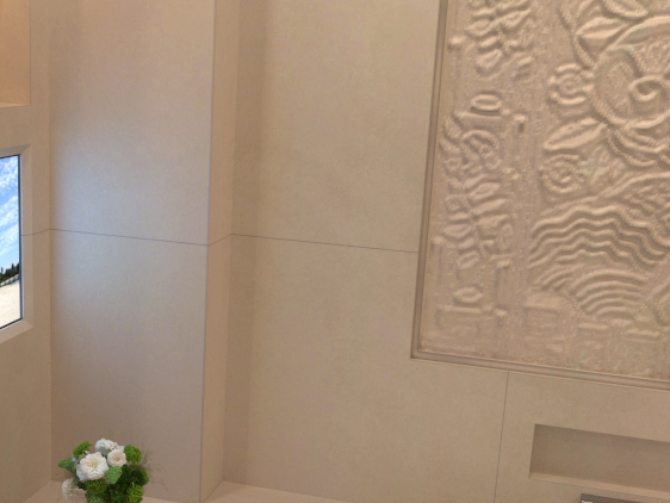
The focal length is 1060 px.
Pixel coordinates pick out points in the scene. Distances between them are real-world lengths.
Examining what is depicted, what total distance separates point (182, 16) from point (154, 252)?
495 mm

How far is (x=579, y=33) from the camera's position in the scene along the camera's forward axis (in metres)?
2.16

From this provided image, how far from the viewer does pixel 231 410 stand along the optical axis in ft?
8.05

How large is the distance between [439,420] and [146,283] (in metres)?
0.71

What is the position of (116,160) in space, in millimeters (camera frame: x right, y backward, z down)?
(-467, -2247, -194)

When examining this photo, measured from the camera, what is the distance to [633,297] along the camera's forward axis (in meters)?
2.23

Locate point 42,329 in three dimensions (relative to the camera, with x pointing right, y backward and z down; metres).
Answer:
(-0.65, -2.32, 0.17)

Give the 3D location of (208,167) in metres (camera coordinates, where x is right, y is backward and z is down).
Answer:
(-0.26, -2.20, -0.17)

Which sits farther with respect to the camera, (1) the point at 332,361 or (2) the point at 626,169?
(1) the point at 332,361

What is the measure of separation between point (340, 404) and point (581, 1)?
39.0 inches

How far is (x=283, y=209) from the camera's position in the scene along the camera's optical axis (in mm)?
2339

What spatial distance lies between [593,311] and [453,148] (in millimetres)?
451

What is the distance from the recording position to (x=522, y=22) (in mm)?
2183

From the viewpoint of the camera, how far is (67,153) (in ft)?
7.45

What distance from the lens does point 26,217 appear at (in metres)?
2.22

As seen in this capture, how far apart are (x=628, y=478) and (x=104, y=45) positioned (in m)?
1.45

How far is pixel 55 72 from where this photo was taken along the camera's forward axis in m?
2.24

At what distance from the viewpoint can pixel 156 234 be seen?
2255 millimetres

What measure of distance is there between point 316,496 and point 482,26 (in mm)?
1109

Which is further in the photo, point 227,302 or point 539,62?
point 227,302
